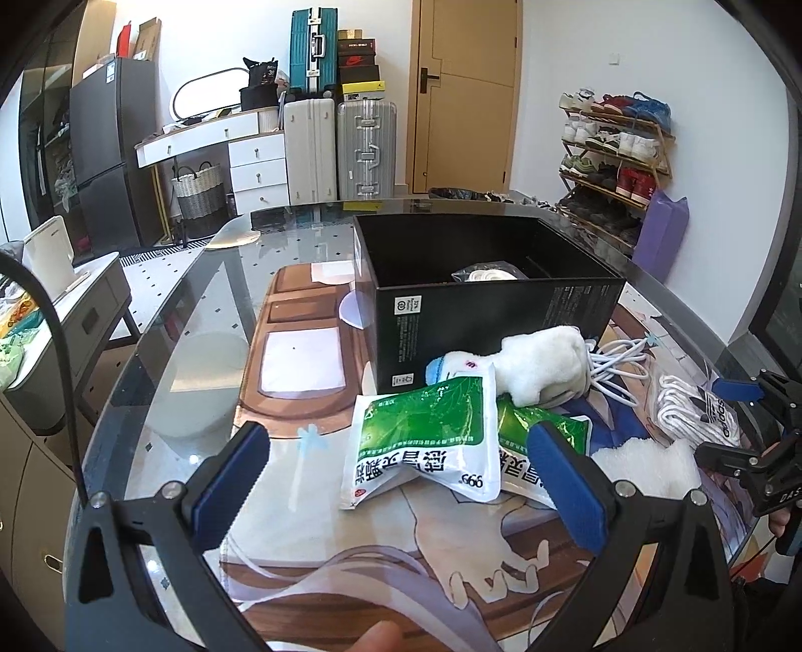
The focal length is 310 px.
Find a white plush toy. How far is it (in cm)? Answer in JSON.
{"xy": [544, 364], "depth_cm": 14.2}
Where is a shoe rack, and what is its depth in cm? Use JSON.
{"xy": [612, 161], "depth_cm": 121.1}
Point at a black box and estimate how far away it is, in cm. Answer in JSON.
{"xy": [494, 301], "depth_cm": 15.6}
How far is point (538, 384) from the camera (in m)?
0.14
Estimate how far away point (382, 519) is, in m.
0.12
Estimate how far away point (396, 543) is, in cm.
11.4
